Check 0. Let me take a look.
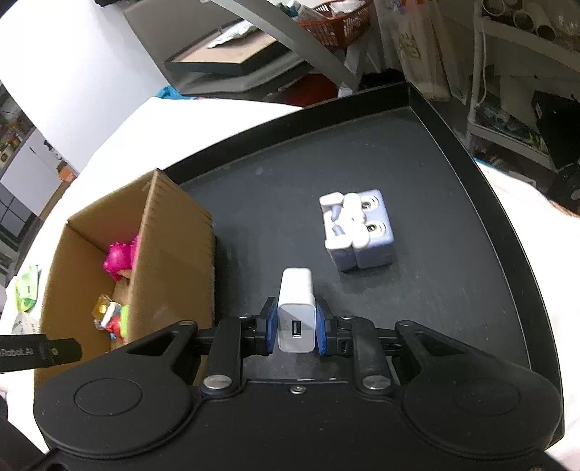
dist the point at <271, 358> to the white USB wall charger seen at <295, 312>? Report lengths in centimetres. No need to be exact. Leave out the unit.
9

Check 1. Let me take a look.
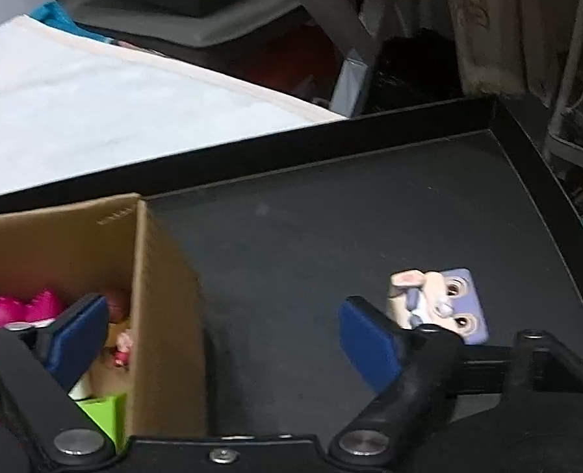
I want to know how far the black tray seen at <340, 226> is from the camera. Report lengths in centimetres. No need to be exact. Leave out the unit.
31

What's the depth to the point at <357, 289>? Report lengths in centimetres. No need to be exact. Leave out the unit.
28

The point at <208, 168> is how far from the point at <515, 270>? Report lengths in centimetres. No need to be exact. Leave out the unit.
22

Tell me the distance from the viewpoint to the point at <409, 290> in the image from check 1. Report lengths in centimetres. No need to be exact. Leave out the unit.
24

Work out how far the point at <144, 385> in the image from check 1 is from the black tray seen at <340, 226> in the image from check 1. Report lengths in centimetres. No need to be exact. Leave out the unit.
18

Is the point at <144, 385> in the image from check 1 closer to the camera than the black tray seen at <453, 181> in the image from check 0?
Yep

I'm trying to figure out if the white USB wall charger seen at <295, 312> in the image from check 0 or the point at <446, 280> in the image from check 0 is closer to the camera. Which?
white USB wall charger seen at <295, 312> in the image from check 0

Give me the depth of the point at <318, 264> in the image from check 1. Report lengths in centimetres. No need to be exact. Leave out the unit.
30

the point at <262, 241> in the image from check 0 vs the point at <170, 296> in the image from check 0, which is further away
point at <262, 241> in the image from check 0

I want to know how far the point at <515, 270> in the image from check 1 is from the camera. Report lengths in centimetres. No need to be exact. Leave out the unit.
28

